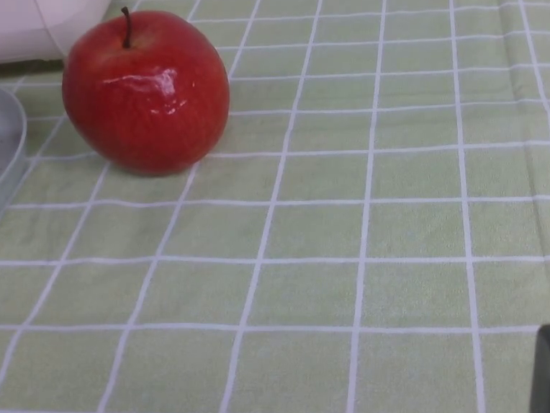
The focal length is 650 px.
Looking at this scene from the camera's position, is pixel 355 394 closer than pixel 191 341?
Yes

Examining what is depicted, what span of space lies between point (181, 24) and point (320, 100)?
0.307 ft

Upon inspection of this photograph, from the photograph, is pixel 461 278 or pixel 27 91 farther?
pixel 27 91

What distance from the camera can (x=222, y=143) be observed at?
0.372 metres

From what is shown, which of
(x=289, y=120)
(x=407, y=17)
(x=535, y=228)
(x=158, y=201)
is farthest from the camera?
(x=407, y=17)

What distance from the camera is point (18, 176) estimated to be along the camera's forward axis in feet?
1.199

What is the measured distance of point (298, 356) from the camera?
257 millimetres

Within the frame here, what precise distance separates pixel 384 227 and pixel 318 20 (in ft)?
0.711

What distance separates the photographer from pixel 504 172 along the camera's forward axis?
0.312 meters

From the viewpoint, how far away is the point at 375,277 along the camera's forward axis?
0.915 ft

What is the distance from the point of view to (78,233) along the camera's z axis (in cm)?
33.5

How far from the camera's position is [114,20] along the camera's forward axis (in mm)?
340

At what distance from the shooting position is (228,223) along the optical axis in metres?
0.320

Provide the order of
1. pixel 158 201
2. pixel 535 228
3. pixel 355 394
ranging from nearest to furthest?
pixel 355 394, pixel 535 228, pixel 158 201

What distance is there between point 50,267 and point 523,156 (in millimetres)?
235

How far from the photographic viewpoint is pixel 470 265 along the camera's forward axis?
0.897 ft

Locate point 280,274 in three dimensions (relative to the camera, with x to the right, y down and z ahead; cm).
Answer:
(0.2, 3.0, 29.0)

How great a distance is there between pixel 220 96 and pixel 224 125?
0.021 metres

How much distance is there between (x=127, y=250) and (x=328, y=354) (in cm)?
11.7

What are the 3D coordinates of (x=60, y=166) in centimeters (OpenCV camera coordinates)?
(-11.7, -2.2, 37.9)

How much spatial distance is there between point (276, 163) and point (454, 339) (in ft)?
0.470

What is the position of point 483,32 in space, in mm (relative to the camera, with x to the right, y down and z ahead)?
(134, -112, 410)

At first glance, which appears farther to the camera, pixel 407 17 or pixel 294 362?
pixel 407 17
